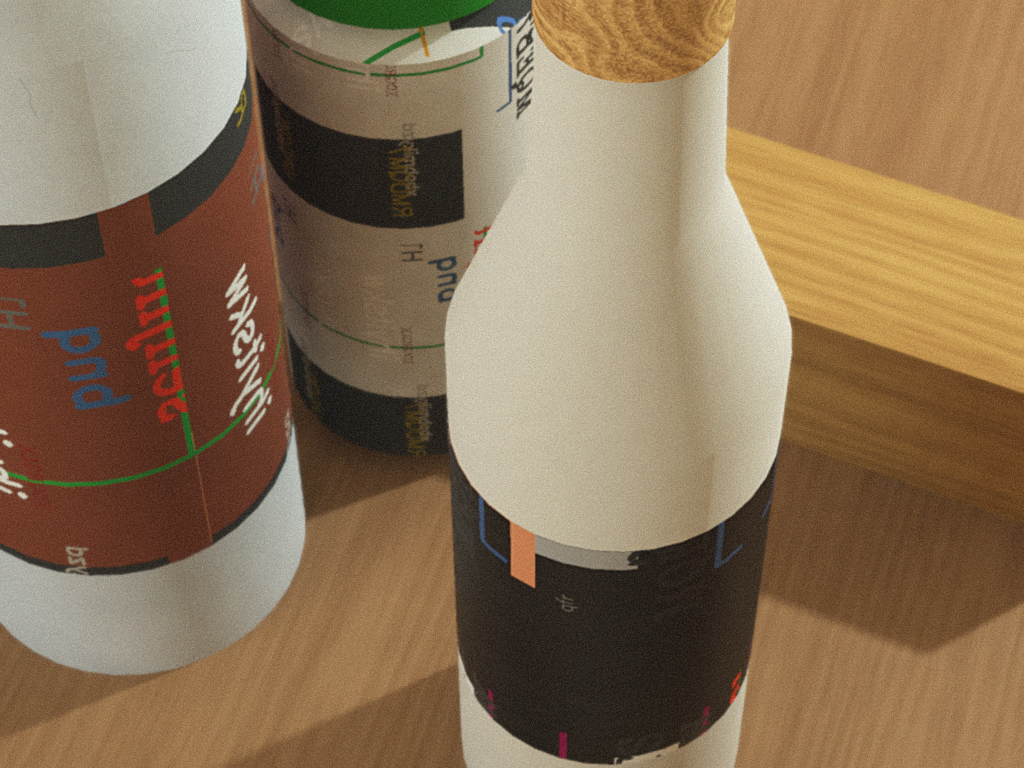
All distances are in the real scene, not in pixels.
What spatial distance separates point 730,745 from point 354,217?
13.4 centimetres

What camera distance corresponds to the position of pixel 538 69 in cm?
36.8

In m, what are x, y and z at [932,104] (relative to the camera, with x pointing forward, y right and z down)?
(0.649, 0.111, -0.074)

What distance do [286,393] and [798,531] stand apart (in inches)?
4.97

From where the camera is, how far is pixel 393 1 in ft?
1.513

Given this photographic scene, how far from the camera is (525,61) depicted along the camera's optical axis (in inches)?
19.24

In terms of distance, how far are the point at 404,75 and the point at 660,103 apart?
4.83 inches

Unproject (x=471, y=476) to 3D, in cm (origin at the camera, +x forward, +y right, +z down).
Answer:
(43.1, -0.7, 1.6)

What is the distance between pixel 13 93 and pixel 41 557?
139 millimetres

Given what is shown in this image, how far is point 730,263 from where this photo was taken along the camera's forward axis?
15.55 inches

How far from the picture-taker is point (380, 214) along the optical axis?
1.658ft

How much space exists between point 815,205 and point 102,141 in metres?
0.206

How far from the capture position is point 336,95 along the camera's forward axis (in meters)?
0.481

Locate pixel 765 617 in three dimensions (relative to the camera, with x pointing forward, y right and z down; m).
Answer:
(0.551, 0.057, 0.052)

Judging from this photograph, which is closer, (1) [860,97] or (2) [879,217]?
(2) [879,217]

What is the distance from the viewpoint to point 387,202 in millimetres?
502

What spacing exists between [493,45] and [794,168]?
12.1 cm

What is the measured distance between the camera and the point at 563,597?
1.437 feet

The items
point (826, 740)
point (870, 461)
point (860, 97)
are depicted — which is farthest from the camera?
point (860, 97)

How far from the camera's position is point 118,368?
45.9 cm

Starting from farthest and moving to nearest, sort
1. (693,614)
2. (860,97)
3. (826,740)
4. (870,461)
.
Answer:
(860,97), (870,461), (826,740), (693,614)

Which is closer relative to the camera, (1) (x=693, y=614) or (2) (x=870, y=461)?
(1) (x=693, y=614)
